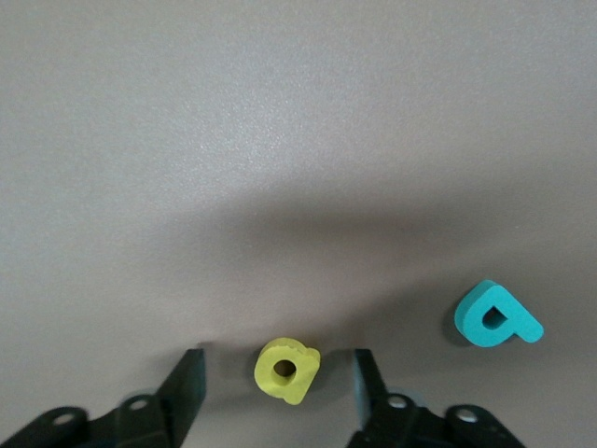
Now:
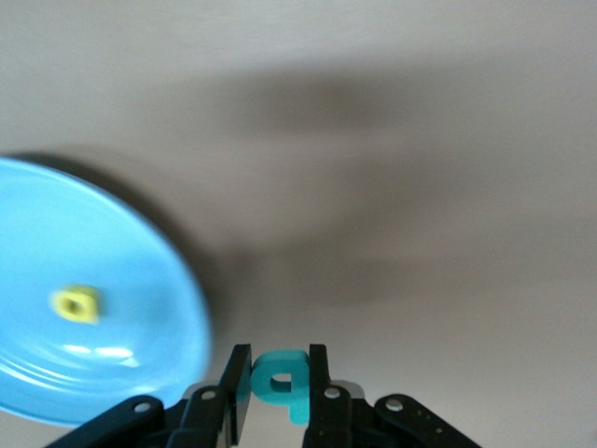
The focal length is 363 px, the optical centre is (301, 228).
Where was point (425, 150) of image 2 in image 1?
[32, 188]
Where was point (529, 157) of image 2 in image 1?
[155, 168]
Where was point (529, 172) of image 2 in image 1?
[165, 186]
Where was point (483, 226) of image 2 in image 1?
[144, 267]
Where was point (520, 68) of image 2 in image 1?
[94, 73]
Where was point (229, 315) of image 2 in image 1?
out of view
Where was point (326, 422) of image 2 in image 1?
on the gripper
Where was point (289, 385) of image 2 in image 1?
moved
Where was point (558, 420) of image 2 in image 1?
out of view
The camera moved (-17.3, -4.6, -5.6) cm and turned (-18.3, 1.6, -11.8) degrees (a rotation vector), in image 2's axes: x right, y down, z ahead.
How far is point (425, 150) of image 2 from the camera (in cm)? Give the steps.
In image 1: (32, 188)
Lens distortion: small
Without the rotation = (32, 188) rotated by (18.3, -1.6, 11.8) degrees = (10, -6)
Disparity in x = 10 − 425 = -415 px
Pixels from centre = 10 − 301 = -291 px
Depth = (focal length × move right − pixels from centre × move ahead) ÷ disparity = (363 × (-17.3) − (-291) × (-5.6)) ÷ (-415) = (-6279.9 − 1629.6) ÷ (-415) = -7909.5 ÷ (-415) = 19.1 cm
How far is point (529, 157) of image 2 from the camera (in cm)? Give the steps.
In image 1: (155, 168)
Lens distortion: small
Without the rotation = (155, 168) rotated by (18.3, -1.6, 11.8) degrees = (154, 1)
Disparity in x = 154 − 529 = -375 px
Pixels from centre = 154 − 301 = -147 px
Depth = (focal length × move right − pixels from centre × move ahead) ÷ disparity = (363 × (-17.3) − (-147) × (-5.6)) ÷ (-375) = (-6279.9 − 823.2) ÷ (-375) = -7103.1 ÷ (-375) = 18.9 cm
